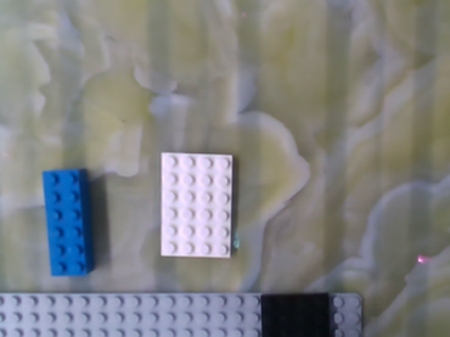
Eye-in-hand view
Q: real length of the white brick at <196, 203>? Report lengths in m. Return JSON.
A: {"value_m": 0.048}
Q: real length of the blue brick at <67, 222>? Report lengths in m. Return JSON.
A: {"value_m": 0.047}
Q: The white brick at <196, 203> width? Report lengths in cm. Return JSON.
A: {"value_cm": 3.3}
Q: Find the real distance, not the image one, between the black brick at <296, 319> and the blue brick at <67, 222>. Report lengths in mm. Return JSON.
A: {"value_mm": 111}
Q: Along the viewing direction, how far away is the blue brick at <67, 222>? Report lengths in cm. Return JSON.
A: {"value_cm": 24.5}
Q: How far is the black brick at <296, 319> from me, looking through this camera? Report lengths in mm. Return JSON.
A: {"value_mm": 250}
